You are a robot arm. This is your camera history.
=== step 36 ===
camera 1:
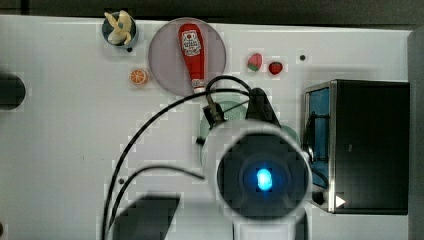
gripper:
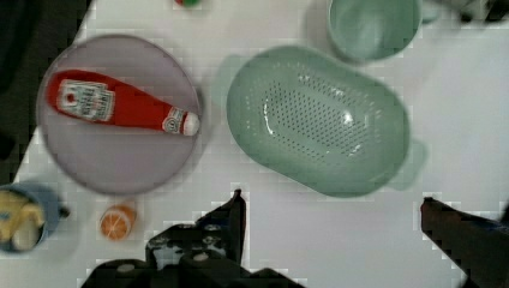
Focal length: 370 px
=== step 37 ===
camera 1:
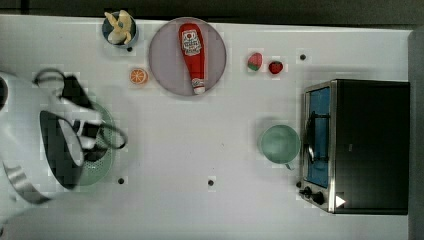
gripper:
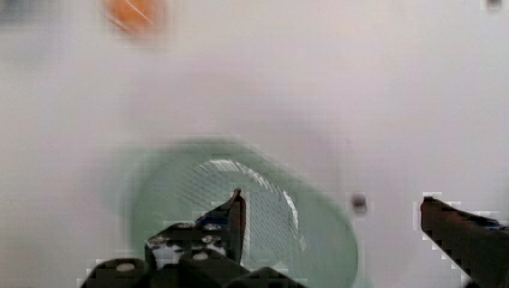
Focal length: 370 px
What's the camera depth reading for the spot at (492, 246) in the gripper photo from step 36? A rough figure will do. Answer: 12 cm
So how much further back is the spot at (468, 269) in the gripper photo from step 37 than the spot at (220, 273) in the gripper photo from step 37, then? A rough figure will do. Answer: 4 cm
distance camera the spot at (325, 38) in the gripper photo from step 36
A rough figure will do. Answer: 58 cm
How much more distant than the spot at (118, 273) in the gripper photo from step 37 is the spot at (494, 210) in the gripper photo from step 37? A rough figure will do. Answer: 28 cm
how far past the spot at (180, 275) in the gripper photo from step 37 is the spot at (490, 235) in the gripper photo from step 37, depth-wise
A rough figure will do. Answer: 2 cm
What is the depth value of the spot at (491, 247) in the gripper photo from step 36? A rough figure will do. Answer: 12 cm
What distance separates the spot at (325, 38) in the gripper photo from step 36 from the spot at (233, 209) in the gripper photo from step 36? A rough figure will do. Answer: 50 cm
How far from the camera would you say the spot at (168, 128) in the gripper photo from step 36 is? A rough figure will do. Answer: 53 cm
